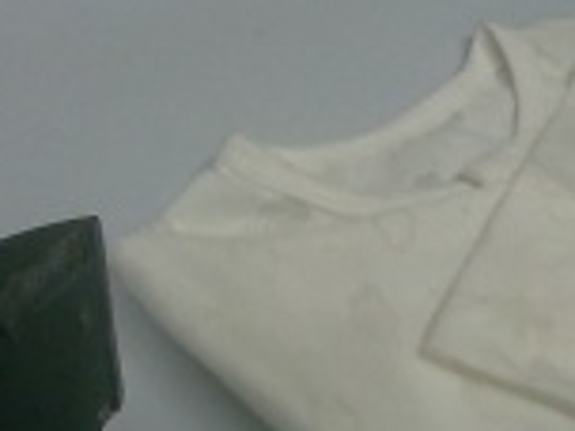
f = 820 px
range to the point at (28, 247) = 79 mm
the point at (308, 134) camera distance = 265 mm
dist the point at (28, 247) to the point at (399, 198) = 175 mm
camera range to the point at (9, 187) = 240 mm
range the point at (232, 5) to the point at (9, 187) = 113 mm
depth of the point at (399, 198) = 245 mm
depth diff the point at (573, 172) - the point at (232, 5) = -49 mm
